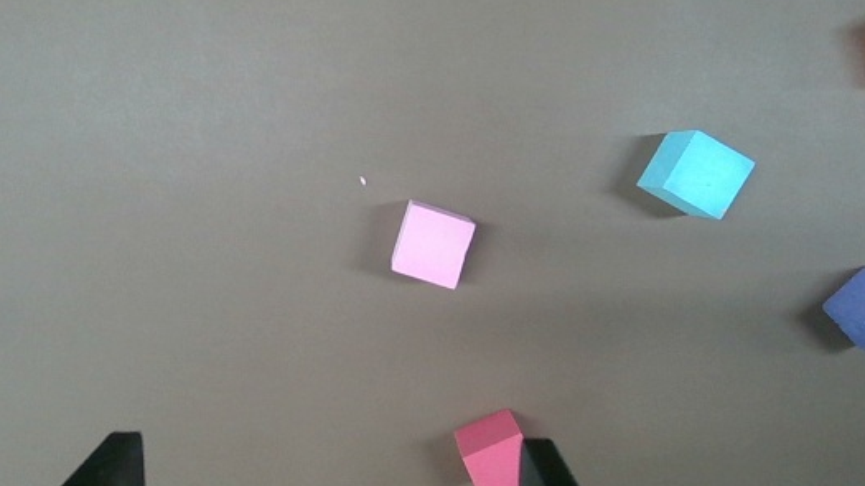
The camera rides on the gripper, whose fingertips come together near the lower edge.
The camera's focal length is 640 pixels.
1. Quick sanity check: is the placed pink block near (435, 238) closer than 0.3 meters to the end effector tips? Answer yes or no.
No.
